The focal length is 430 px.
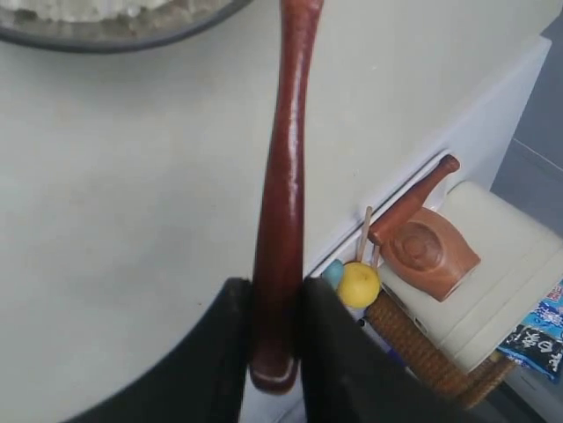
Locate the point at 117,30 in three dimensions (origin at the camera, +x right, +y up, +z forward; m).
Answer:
(-0.042, 0.042, 0.113)

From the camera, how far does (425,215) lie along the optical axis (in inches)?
23.26

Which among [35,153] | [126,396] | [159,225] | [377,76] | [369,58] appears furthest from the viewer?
[377,76]

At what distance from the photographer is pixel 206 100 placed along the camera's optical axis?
0.781 ft

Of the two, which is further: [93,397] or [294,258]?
[93,397]

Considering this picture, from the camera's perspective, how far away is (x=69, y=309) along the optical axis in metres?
0.27

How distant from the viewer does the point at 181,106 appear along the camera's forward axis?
22.9cm

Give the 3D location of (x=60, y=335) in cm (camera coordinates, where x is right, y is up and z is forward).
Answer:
(-14.2, -9.1, 28.1)

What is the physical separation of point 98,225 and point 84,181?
0.115 feet

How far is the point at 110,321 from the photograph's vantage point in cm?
30.9

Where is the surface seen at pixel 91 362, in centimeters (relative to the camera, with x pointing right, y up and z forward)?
(-14.1, -12.6, 32.7)

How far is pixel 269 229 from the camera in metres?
0.11

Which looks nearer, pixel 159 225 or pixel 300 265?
pixel 300 265

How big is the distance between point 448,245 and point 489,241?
0.12m

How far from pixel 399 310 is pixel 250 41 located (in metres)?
0.72

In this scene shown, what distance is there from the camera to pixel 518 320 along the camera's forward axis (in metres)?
0.59

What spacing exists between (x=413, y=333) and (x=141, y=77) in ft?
2.49

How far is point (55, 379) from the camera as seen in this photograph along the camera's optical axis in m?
0.31

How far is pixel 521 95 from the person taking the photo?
0.64 metres

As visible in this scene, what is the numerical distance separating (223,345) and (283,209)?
4.0cm

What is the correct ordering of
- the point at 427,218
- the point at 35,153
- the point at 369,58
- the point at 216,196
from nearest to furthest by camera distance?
the point at 35,153 < the point at 216,196 < the point at 369,58 < the point at 427,218

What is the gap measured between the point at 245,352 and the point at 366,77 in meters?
0.27

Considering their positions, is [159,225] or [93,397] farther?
[93,397]
